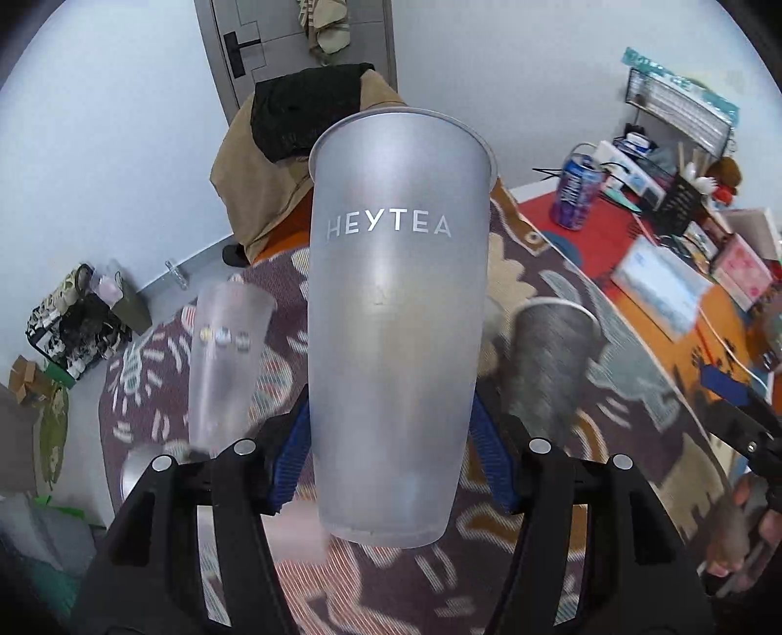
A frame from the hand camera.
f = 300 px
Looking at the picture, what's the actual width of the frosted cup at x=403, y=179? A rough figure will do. 59 mm
